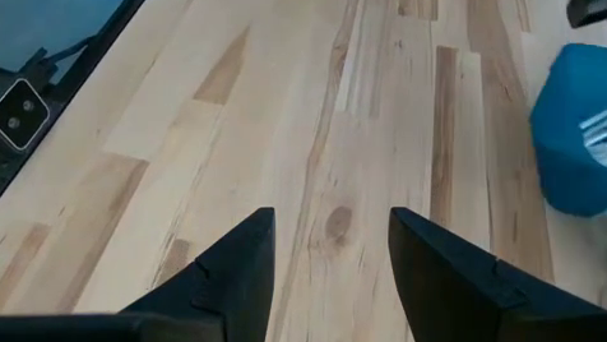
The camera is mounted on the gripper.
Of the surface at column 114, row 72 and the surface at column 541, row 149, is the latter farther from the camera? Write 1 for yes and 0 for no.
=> 0
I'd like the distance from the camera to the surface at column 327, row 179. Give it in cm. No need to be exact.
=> 33
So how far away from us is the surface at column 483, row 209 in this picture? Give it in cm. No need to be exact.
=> 32
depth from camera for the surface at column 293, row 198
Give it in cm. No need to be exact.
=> 32
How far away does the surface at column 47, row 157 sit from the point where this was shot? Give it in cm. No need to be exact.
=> 32
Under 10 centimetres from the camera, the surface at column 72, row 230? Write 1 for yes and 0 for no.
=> 0
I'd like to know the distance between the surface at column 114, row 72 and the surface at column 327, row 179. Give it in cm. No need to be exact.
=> 23
